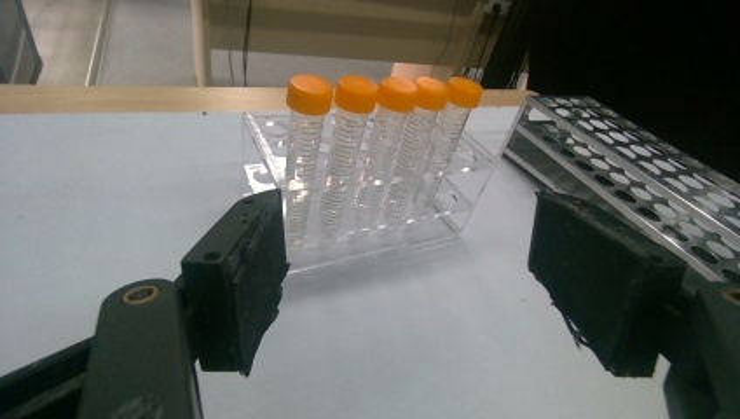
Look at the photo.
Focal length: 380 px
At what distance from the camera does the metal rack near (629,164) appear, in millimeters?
Approx. 306 mm.
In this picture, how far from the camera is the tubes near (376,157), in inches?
Approx. 8.4 in.
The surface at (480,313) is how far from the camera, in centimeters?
Approx. 25.0 cm.
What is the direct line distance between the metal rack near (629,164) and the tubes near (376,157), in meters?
Approx. 0.227 m.
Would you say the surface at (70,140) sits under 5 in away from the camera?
No.
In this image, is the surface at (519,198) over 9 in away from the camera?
Yes.
